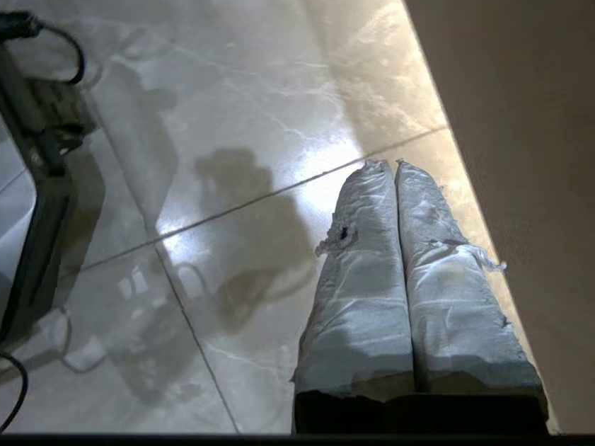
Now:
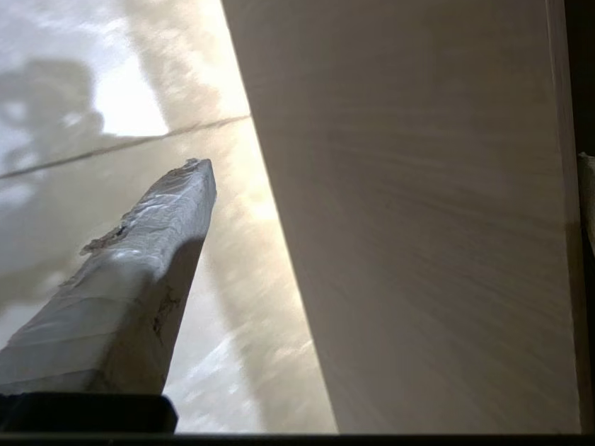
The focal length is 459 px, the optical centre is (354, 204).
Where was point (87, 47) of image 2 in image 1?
[312, 104]
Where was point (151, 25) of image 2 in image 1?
[349, 82]
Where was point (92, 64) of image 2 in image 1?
[316, 115]
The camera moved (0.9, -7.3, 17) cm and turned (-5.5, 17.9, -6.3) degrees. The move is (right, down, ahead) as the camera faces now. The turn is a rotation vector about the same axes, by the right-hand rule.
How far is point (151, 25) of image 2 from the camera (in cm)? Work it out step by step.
Match in image 1: (349, 82)
Lens distortion: small
Without the rotation = (349, 82) rotated by (5.5, -17.9, 6.3) degrees = (215, 18)
Disparity in x = 215 - 151 = 64 px
Pixels from centre = 215 - 354 = -139 px
Depth = (focal length * move right - pixels from centre * move ahead) / disparity = (459 * 0.9 - (-139) * 17) / 64 = (413.1 - (-2363)) / 64 = 2776.1 / 64 = 43.4 cm
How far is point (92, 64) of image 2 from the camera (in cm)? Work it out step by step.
Match in image 1: (316, 115)
Lens distortion: small
Without the rotation = (316, 115) rotated by (5.5, -17.9, 6.3) degrees = (174, 47)
Disparity in x = 174 - 92 = 82 px
Pixels from centre = 174 - 354 = -180 px
Depth = (focal length * move right - pixels from centre * move ahead) / disparity = (459 * 0.9 - (-180) * 17) / 82 = (413.1 - (-3060)) / 82 = 3473.1 / 82 = 42.4 cm
